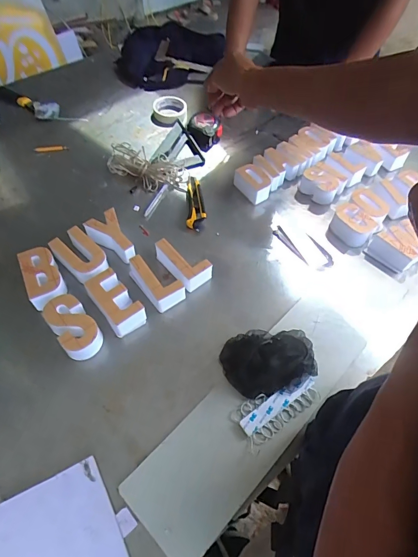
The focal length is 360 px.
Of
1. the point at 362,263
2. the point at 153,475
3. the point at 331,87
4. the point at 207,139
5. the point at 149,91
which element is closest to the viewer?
the point at 331,87

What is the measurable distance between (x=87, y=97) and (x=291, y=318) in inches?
32.37

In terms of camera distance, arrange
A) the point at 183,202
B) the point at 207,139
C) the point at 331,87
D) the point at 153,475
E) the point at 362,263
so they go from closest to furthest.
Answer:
the point at 331,87 → the point at 153,475 → the point at 362,263 → the point at 183,202 → the point at 207,139

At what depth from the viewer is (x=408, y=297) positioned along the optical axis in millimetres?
710

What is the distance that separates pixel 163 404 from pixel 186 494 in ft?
0.43

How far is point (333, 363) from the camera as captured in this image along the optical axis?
612 millimetres

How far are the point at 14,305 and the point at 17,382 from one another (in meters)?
0.15

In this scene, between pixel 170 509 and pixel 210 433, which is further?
pixel 210 433

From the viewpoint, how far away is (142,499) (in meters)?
0.50

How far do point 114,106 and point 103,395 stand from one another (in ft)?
2.57

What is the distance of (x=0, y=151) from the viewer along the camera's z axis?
33.82 inches

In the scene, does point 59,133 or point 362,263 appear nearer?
point 362,263

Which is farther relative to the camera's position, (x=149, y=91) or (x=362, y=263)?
(x=149, y=91)

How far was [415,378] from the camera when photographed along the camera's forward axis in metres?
0.26

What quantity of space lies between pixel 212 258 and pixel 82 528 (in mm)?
494

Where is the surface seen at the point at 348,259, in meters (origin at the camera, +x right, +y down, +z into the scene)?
(0.290, -0.039, 0.749)

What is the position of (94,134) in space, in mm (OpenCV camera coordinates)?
(-293, -370, 926)

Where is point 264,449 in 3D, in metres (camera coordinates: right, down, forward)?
(0.082, 0.254, 0.536)

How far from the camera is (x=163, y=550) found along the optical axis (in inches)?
18.54

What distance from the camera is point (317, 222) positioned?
0.81 meters

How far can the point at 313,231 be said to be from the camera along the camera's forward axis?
0.78 m

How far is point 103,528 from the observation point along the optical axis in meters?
0.48

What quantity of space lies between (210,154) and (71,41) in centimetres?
134.7
